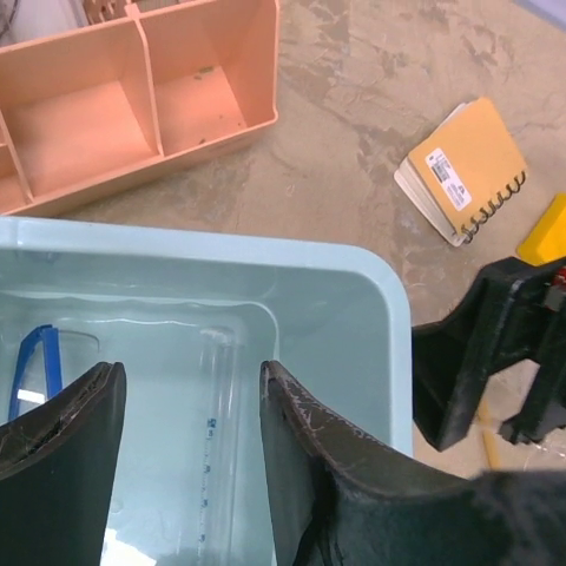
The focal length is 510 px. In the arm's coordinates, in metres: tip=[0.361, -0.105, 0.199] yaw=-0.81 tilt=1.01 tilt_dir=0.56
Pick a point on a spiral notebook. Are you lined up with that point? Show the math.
Spiral notebook: at (461, 173)
Where the gripper would land, going straight down: (117, 367)
Error right in the image ≈ 0.264 m
Error up in the image ≈ 0.154 m
Image right, in the arm's axes = (cos(yaw), sin(yaw)) = (cos(-0.81), sin(-0.81)) = (0.689, -0.724)
Image up, in the arm's axes = (-sin(yaw), cos(yaw)) = (0.724, 0.689)
Move = error right × image right + error up × image up = 0.264 × (0.689, -0.724) + 0.154 × (0.724, 0.689) = (0.293, -0.085) m
Goal = tip + move = (0.361, -0.105) + (0.293, -0.085) = (0.654, -0.190) m
Length of the move = √(0.293² + (-0.085)²) = 0.305 m
Lined up (within 0.02 m)? 0.305 ≥ 0.02, so no
